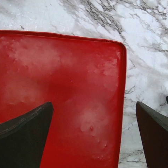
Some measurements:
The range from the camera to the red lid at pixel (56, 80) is 9.4 in.
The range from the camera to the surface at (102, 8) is 9.3 in.
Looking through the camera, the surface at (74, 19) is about 9.1 in away.
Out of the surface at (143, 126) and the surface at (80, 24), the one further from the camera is the surface at (80, 24).
